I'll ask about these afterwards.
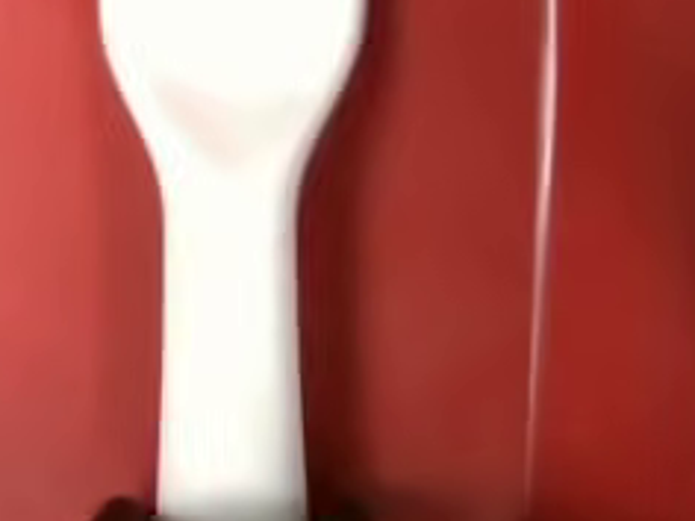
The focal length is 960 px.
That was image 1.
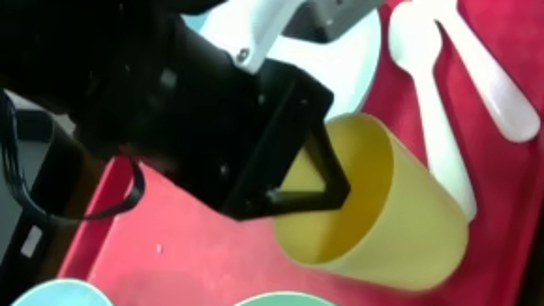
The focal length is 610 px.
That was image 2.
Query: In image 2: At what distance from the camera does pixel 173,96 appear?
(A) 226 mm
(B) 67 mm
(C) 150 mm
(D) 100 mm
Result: A
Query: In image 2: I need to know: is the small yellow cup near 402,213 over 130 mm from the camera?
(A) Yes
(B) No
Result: A
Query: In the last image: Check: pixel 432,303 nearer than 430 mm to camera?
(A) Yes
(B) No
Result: A
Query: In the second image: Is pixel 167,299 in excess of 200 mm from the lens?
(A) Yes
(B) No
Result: A
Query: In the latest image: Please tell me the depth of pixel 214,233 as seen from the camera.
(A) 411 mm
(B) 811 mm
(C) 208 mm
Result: A
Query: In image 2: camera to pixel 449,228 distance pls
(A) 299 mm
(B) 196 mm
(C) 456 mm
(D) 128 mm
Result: A
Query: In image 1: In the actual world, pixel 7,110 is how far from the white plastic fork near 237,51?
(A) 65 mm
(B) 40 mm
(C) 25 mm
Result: C
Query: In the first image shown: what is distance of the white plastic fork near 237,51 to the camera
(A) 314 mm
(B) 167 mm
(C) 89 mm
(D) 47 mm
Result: C
